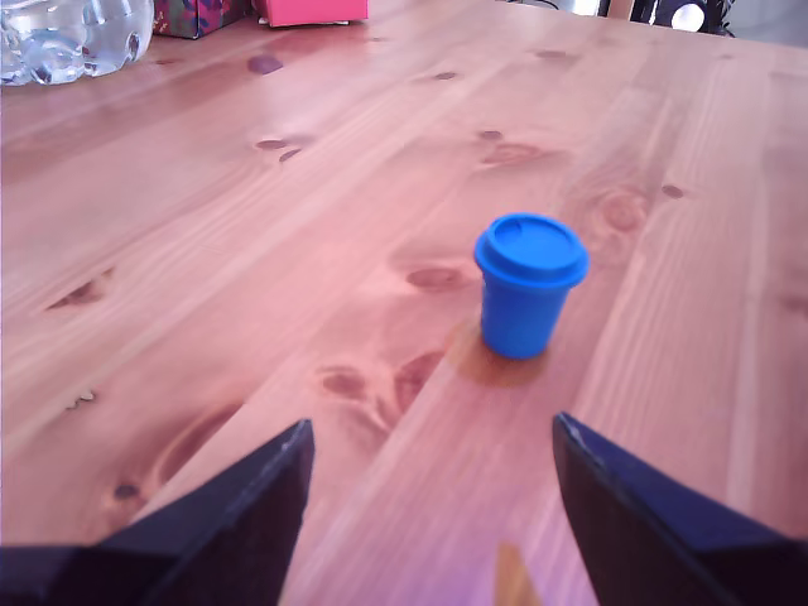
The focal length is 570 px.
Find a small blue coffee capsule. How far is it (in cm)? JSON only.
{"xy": [530, 288], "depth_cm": 17.3}
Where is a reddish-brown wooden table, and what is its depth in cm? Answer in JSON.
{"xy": [191, 227], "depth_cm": 25.7}
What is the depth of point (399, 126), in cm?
35.2
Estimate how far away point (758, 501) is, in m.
0.161
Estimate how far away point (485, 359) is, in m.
0.200
